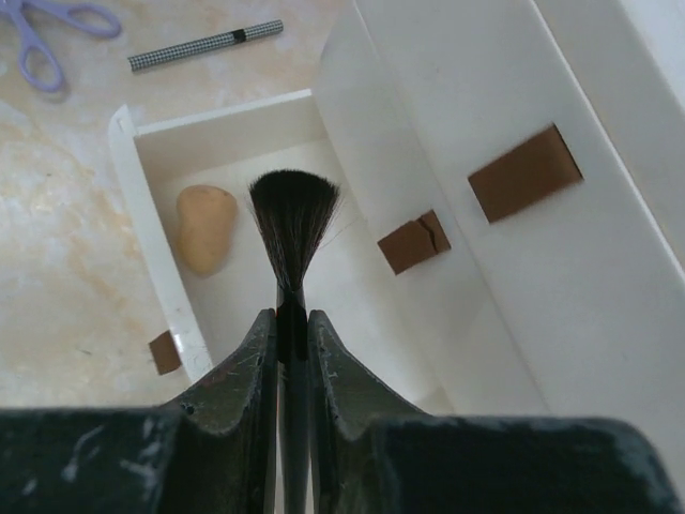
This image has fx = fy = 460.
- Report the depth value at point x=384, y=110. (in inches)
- 9.0 in.
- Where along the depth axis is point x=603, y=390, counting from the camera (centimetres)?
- 17.0 cm.
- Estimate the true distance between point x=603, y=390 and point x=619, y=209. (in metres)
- 0.068 m.
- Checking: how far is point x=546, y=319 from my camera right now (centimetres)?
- 18.1 cm.
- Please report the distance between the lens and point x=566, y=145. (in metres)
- 0.150 m.
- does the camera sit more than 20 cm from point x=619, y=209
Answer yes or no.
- No.
